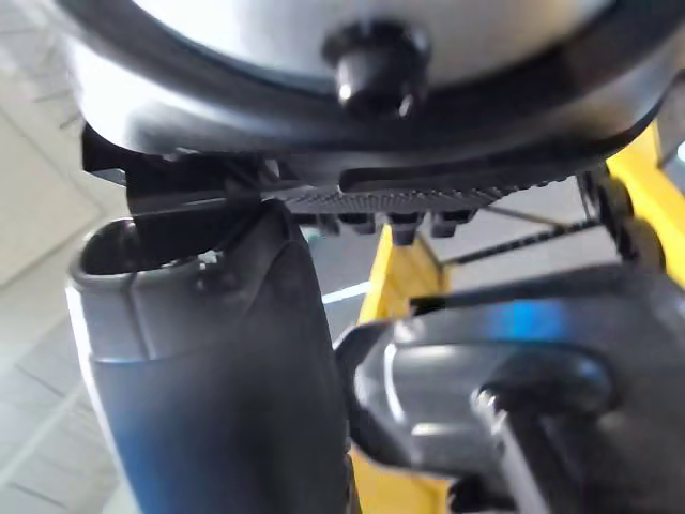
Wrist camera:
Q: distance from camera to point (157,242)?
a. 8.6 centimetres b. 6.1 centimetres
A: b
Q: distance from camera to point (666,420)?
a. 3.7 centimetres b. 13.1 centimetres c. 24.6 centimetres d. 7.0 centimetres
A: b
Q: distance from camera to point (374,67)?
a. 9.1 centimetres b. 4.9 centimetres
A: b
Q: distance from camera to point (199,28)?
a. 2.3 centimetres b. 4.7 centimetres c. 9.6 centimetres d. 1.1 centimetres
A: b
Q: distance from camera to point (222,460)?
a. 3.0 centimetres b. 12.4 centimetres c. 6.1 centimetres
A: c
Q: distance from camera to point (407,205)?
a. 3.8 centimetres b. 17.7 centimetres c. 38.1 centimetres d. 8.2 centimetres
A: d
